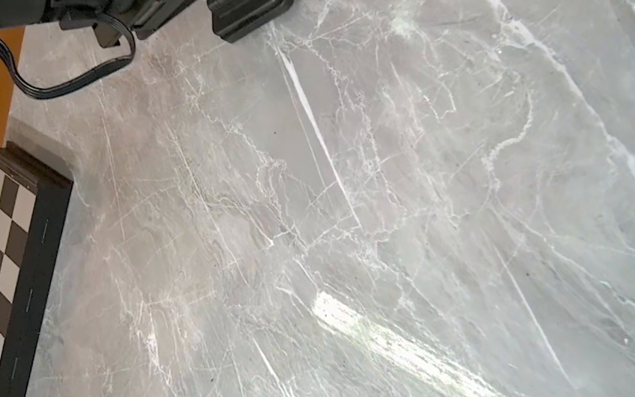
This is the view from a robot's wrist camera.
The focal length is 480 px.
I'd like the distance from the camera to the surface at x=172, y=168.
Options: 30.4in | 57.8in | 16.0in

16.0in

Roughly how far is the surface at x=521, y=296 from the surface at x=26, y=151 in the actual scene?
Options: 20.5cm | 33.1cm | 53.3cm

53.3cm

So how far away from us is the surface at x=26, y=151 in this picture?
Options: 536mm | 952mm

536mm

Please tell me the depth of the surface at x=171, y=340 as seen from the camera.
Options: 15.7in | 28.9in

15.7in

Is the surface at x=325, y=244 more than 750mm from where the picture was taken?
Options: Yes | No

No

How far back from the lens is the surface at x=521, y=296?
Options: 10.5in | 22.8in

10.5in

